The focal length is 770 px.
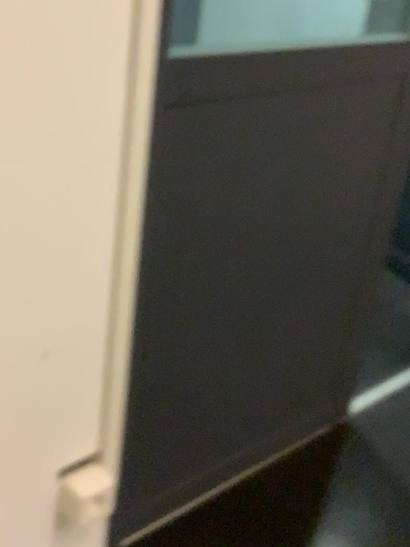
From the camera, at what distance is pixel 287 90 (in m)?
1.45

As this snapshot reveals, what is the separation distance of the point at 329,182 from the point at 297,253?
0.17 metres

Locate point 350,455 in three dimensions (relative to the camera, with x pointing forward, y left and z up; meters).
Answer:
(2.06, -0.38, -0.48)

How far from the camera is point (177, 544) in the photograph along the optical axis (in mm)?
1732

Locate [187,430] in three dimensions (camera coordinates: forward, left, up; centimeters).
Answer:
(175, 4, -35)

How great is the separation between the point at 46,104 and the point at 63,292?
293 mm

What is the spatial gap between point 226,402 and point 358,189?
571 mm

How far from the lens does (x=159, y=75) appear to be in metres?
1.11

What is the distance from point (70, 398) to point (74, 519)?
0.82 feet

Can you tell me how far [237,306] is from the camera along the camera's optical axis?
64.8 inches

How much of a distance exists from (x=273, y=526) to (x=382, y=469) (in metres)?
0.38

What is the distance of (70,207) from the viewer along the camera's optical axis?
42.1 inches

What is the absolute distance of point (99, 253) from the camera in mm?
1142

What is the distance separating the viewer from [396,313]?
9.08ft

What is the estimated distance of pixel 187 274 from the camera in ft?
4.90

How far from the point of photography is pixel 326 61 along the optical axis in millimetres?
1475

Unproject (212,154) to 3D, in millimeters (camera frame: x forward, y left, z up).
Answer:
(1382, -14, 216)
